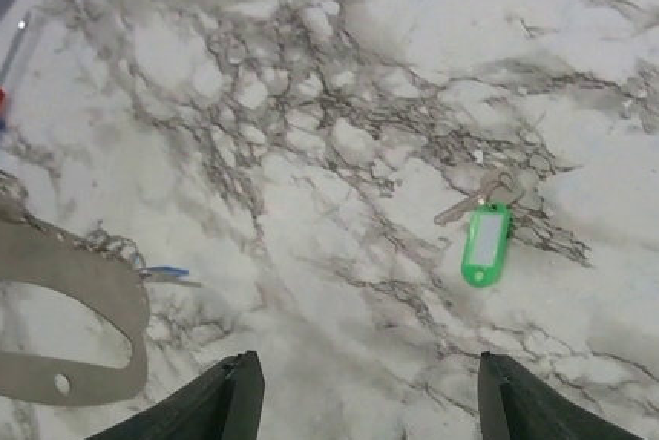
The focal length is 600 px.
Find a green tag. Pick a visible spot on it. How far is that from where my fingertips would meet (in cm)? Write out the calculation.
Where the fingertips would meet: pixel (365, 371), depth ≈ 14.9 cm
Green tag: pixel (488, 233), depth ≈ 33.6 cm
Forward = object depth - fingertip depth = 33.6 - 14.9 = 18.7 cm
Right of the fingertips ≈ 6.1 cm
Down from the fingertips ≈ -5.2 cm
Straight-line distance = √(forward² + right² + down²) = √(18.7² + 6.1² + (-5.2)²) = 20.3 cm
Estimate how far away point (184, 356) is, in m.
0.384
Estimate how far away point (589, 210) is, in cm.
32.6
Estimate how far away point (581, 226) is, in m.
0.325
